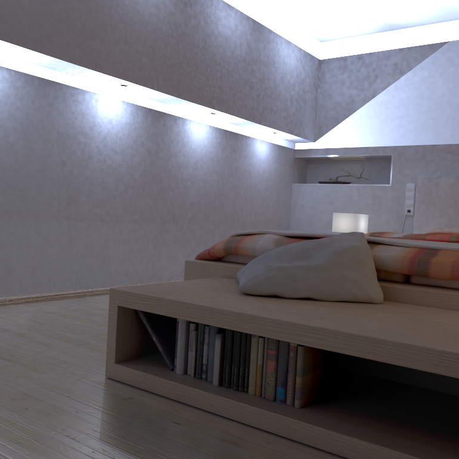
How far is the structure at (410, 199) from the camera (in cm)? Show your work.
Edge pixels: (410, 183), (409, 215)
True size ≈ 29.0 cm
Size in the image = √((410 - 409)² + (215 - 183)²) = 32 px
Focal length ≈ 530 px
Distance = focal length × true size / size in the image = 530 × 29.0 / 32 = 480.3 cm
